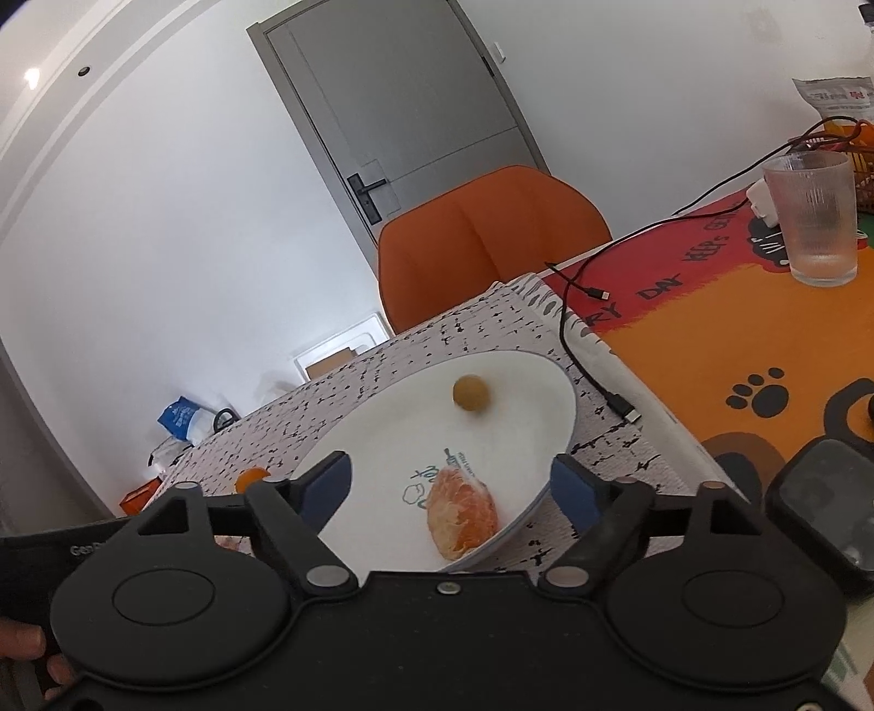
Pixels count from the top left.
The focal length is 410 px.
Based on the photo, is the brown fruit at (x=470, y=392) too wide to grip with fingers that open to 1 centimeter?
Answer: Yes.
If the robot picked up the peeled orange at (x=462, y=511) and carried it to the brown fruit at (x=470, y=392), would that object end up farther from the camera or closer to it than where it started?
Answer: Farther.
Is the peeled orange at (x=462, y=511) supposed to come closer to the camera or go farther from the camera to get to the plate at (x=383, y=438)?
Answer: Farther.
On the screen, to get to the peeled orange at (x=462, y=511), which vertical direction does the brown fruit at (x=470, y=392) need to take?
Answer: Down.
